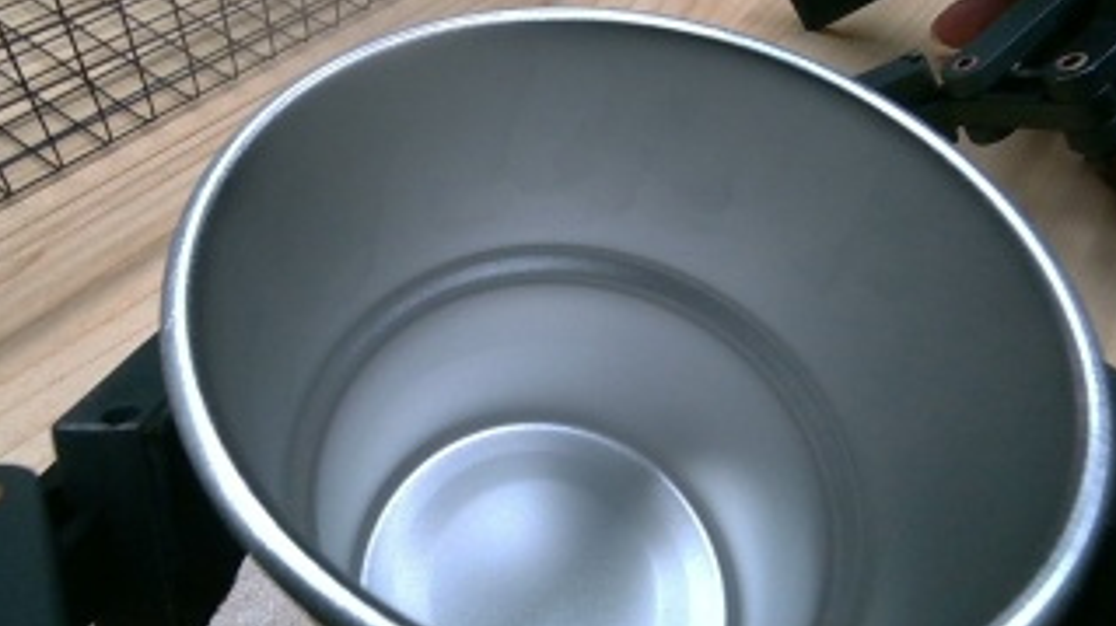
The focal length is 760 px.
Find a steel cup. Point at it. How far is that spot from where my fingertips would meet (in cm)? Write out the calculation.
Where the fingertips would meet: at (576, 323), depth: about 11.4 cm
Steel cup: at (627, 379), depth: about 11.0 cm
Forward = object depth - fingertip depth = 11.0 - 11.4 = -0.4 cm
Right of the fingertips: about 0.7 cm
Down from the fingertips: about 0.8 cm
Distance = sqrt(forward^2 + right^2 + down^2) = sqrt((-0.4)^2 + 0.7^2 + 0.8^2) = 1.1 cm
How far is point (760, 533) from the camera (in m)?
0.10
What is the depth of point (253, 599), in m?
0.12
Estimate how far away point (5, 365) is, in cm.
14.9
